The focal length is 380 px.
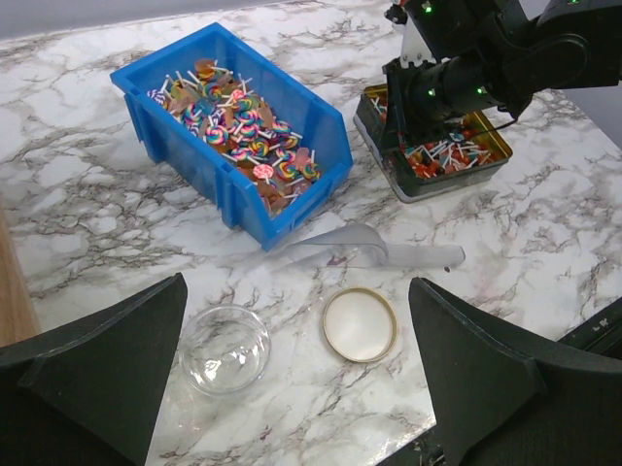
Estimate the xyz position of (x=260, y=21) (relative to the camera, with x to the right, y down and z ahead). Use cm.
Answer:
(-9.3, -37.6, 65.7)

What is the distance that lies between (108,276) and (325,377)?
0.258m

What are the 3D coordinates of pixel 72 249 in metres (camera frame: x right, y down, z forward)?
(-0.268, 0.014, 0.418)

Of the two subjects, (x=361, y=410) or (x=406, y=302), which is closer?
(x=361, y=410)

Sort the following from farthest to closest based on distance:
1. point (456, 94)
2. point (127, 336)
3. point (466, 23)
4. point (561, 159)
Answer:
point (561, 159)
point (456, 94)
point (466, 23)
point (127, 336)

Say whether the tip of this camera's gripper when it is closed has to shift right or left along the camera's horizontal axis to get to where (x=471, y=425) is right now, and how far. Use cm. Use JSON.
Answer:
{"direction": "right", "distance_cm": 4.5}

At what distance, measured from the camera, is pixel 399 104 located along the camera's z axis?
41.8 cm

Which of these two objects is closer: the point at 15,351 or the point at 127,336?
the point at 15,351

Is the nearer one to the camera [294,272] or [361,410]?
[361,410]

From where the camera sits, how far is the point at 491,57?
1.062 ft

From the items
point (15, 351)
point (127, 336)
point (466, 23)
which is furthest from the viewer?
point (466, 23)

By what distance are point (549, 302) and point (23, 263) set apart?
2.055 feet

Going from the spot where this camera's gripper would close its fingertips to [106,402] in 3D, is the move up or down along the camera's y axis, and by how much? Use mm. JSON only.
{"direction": "down", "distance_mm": 21}

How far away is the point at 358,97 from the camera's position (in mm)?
609

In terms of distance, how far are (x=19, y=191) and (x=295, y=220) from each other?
0.324 m

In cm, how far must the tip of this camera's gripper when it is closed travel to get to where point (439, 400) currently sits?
6.4

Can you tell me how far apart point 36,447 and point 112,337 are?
0.092ft

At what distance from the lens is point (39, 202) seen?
1.433 ft

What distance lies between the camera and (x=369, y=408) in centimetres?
39.5

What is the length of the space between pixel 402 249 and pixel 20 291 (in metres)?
0.427

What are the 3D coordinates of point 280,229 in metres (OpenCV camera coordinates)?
(-0.036, -0.009, 0.412)

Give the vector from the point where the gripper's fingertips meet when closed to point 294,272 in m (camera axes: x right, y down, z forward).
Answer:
(-0.016, 0.022, 0.302)

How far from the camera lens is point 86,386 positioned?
84 millimetres

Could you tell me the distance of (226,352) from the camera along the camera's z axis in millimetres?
396

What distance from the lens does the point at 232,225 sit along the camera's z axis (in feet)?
1.495

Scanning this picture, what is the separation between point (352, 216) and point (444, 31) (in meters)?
0.241

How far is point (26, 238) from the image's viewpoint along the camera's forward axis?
415 millimetres
